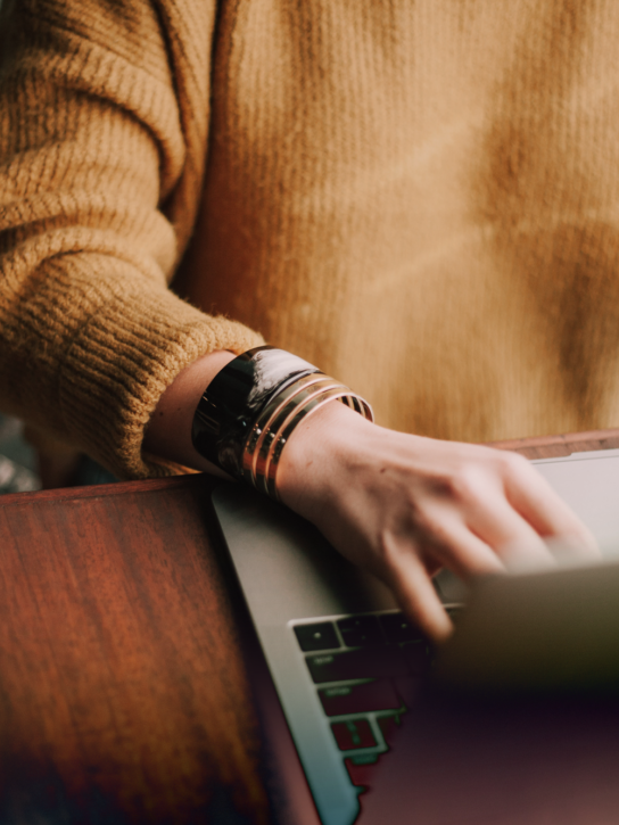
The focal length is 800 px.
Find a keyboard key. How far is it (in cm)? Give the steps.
Position in the image: (358, 665)
Endpoints: (308, 668), (415, 662)
Span in the image = √((415 - 308)² + (668 - 662)²) = 107 px
Real span ≈ 4.7 cm
Distance from the camera = focal length · real span / span in the image = 800 · 4.7 / 107 = 35.1 cm
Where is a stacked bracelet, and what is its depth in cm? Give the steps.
Position in the image: (262, 412)
Endpoints: (200, 453), (323, 373)
Span in the image = √((323 - 200)² + (453 - 373)²) = 147 px
Real span ≈ 7.8 cm
Distance from the camera = focal length · real span / span in the image = 800 · 7.8 / 147 = 42.4 cm
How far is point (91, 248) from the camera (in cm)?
51.0
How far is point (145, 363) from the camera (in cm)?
44.5
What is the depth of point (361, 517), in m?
0.388
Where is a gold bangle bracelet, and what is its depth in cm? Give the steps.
Position in the image: (285, 422)
Endpoints: (255, 473), (329, 378)
Span in the image = √((329 - 255)² + (473 - 378)²) = 120 px
Real span ≈ 6.4 cm
Distance from the camera = focal length · real span / span in the image = 800 · 6.4 / 120 = 42.7 cm
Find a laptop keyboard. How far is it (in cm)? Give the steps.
Position in the image: (365, 681)
Endpoints: (363, 785), (365, 615)
Span in the image = √((365 - 363)² + (785 - 615)²) = 170 px
Real span ≈ 7.4 cm
Distance from the camera = focal length · real span / span in the image = 800 · 7.4 / 170 = 34.8 cm
